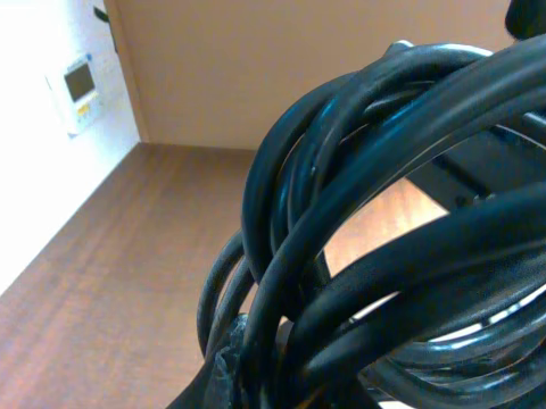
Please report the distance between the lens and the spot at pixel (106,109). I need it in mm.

~822 millimeters.

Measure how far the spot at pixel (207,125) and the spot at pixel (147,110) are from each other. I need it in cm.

~15.7 centimeters.

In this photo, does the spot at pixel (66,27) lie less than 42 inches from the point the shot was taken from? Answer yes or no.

Yes.

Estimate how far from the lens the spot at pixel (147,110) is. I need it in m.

~0.935 meters.

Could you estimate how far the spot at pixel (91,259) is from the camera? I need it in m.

~0.649 meters.

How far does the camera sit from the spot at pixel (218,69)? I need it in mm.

~843 millimeters.

